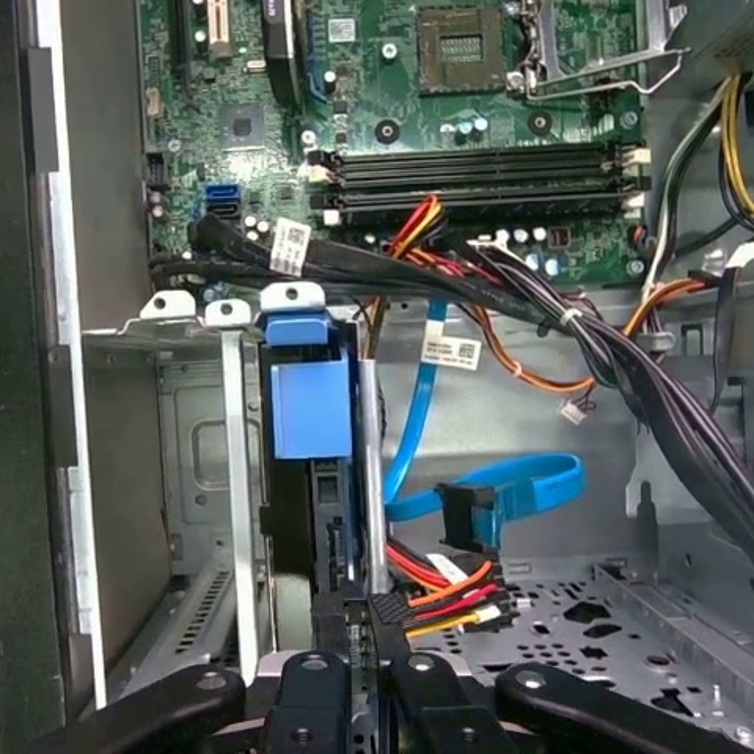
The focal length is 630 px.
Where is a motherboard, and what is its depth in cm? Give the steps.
Position in the image: (325, 113)
Edge pixels: (146, 142), (640, 142)
Size in pixels = 640 - 146 = 494 px
Physical size ≈ 24.1 cm
Depth = focal length × physical size / size in pixels = 630 × 24.1 / 494 = 30.7 cm
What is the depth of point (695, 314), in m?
0.260
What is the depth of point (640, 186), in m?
0.287
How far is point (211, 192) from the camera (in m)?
0.303
